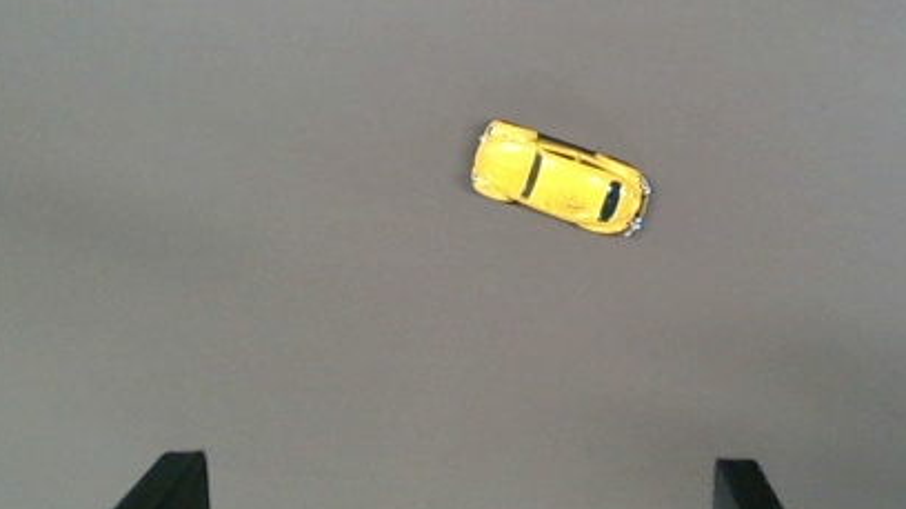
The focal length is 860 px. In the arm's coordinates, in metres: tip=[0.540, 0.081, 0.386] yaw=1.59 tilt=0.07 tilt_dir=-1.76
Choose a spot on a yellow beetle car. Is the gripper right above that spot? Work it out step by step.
Yellow beetle car: at (551, 176)
Going straight down, the gripper lands at: (542, 203)
Gap right in the picture ≈ 0.005 m
Gap up in the picture ≈ 0.017 m
Picture right, in the arm's axes = (cos(yaw), sin(yaw)) = (cos(1.59), sin(1.59)) = (-0.019, 1.000)
Picture up, in the arm's axes = (-sin(yaw), cos(yaw)) = (-1.000, -0.019)
Move = gap right × picture right + gap up × picture up = 0.005 × (-0.019, 1.000) + 0.017 × (-1.000, -0.019) = (-0.017, 0.005) m
Goal = tip + move = (0.540, 0.081) + (-0.017, 0.005) = (0.523, 0.086) m
Length of the move = √((-0.017)² + 0.005²) = 0.018 m
Lined up (within 0.02 m)? 0.018 < 0.02, so yes
